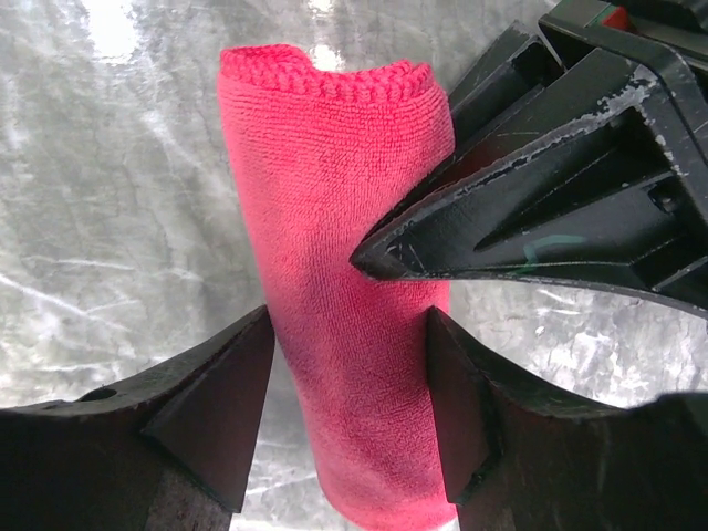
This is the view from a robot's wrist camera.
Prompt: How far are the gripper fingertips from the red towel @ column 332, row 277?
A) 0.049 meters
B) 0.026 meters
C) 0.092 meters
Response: B

